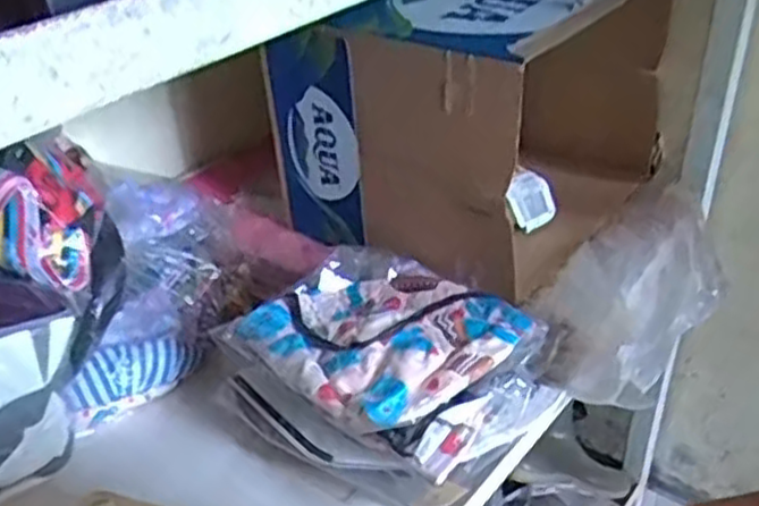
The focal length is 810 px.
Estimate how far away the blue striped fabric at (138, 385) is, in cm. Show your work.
Endpoints: (69, 407), (195, 345)
Real span ≈ 14.2 cm
Span in pixels = √((195 − 69)² + (407 − 345)²) = 140 px
Distance from the camera = focal length × real span / span in pixels = 810 × 14.2 / 140 = 82.2 cm
